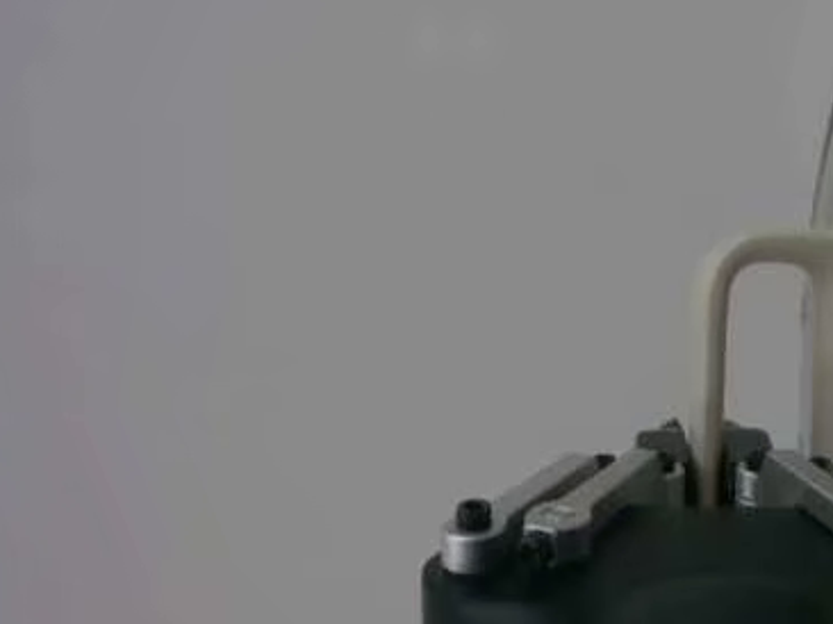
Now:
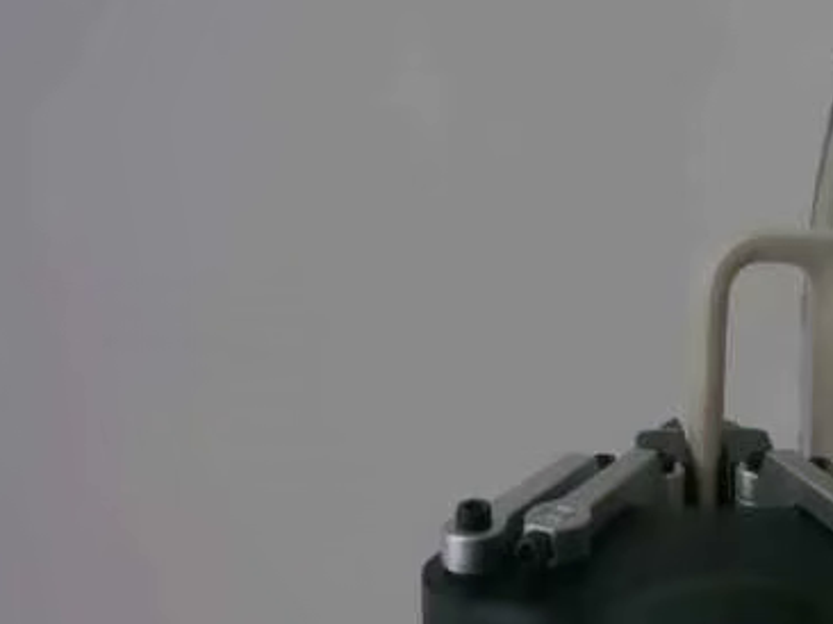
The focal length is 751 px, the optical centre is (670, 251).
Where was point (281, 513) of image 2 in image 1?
[332, 430]
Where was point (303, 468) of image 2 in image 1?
[357, 388]
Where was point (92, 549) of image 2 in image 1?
[150, 453]
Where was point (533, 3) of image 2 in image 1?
out of view
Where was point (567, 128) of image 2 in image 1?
[631, 76]
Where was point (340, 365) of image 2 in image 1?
[398, 291]
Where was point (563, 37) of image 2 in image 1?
out of view
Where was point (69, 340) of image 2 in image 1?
[139, 251]
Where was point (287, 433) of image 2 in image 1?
[343, 354]
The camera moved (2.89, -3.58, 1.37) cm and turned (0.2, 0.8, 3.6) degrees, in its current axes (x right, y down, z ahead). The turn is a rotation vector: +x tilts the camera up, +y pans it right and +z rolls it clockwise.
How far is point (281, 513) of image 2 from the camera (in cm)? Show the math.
Same point in image 1: (332, 430)
Lens distortion: small
Corrected for the turn = (332, 430) rotated by (-0.2, -0.8, -3.6) degrees = (331, 455)
Shift in y = 455 − 513 = -58 px
Pixels from centre = 455 − 251 = 204 px
Depth = (focal length × move down − pixels from centre × move ahead) ÷ shift = (751 × (-3.58) − 204 × 1.37) ÷ (-58) = (-2688.58 − 279.48) ÷ (-58) = -2968.06 ÷ (-58) = 51.2 cm
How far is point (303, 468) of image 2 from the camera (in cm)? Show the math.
Same point in image 1: (357, 388)
Lens distortion: small
Corrected for the turn = (357, 388) rotated by (-0.2, -0.8, -3.6) degrees = (354, 411)
Shift in y = 411 − 468 = -57 px
Pixels from centre = 411 − 251 = 160 px
Depth = (focal length × move down − pixels from centre × move ahead) ÷ shift = (751 × (-3.58) − 160 × 1.37) ÷ (-57) = (-2688.58 − 219.2) ÷ (-57) = -2907.78 ÷ (-57) = 51.0 cm
